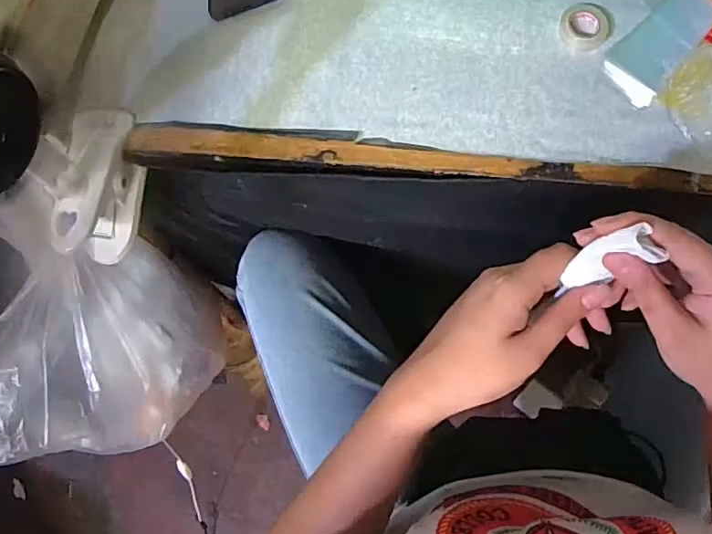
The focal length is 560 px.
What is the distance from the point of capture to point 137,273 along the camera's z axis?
0.630 m

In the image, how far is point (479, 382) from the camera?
1.019ft

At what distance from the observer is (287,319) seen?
1.926 feet

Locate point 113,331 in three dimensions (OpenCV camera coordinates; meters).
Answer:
(-0.273, 0.073, 0.571)

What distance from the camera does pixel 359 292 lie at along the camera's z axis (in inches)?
25.28

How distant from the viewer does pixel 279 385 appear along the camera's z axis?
1.952 feet

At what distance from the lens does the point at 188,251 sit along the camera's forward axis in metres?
0.807

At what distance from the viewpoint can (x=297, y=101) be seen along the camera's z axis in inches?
18.15

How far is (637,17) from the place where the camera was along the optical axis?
40.6 centimetres

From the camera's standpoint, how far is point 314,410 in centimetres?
57.5

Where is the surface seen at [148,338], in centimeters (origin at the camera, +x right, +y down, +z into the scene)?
(-25.0, 8.5, 62.2)
